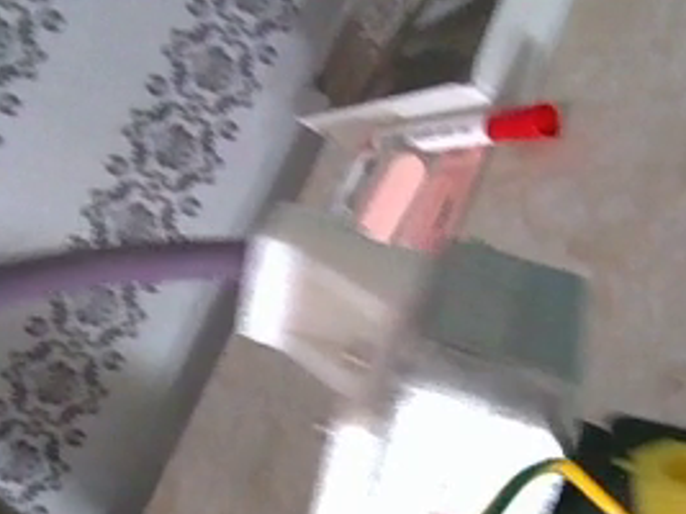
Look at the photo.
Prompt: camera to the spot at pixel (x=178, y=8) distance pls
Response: 0.708m

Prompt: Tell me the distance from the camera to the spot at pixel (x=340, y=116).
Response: 0.608m

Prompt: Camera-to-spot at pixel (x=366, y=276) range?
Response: 0.139m

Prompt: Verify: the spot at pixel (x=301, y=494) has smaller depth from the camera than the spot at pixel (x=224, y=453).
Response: yes

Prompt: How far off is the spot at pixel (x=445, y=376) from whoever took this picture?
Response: 0.128m

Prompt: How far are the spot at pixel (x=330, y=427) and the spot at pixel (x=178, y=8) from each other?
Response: 0.323m

